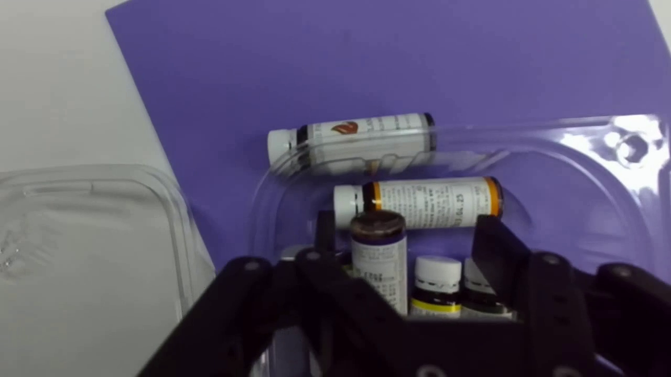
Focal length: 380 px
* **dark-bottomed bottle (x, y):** (382,267)
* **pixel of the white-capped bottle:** (362,137)
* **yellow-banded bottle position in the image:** (436,285)
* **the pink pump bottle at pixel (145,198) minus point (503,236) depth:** No pink pump bottle in this image
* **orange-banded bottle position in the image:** (435,204)
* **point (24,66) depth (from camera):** 202 millimeters
